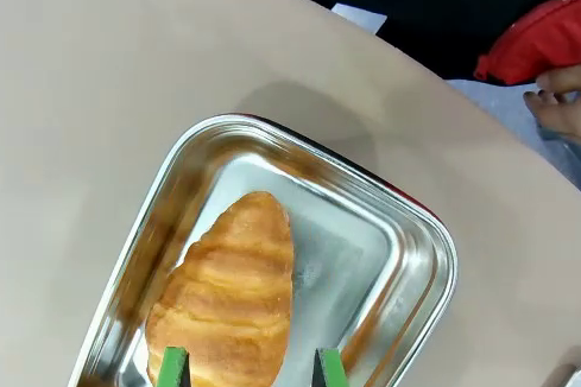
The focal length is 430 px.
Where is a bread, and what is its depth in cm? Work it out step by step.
Pixel: (223, 305)
Edge pixels: (164, 289), (283, 353)
Size in pixels = sqrt((283 - 164)^2 + (353 - 289)^2) = 135 px
Actual size ≈ 6.2 cm
Depth = focal length * actual size / size in pixels = 430 * 6.2 / 135 = 19.7 cm
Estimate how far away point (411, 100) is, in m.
0.201
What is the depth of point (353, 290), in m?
0.218
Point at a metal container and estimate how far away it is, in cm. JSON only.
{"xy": [374, 255], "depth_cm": 21.2}
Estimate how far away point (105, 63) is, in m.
0.208
